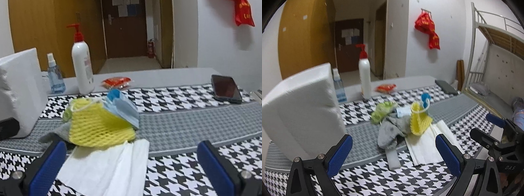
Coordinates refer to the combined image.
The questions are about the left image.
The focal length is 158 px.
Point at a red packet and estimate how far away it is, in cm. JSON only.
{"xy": [116, 82], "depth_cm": 44.0}
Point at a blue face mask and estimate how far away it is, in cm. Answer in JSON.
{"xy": [124, 109], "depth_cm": 26.3}
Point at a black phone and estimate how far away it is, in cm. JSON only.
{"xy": [226, 88], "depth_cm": 38.4}
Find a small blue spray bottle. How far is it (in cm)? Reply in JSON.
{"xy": [55, 77], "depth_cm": 44.5}
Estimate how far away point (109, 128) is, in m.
0.260
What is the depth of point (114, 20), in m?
3.514
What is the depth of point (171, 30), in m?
2.593
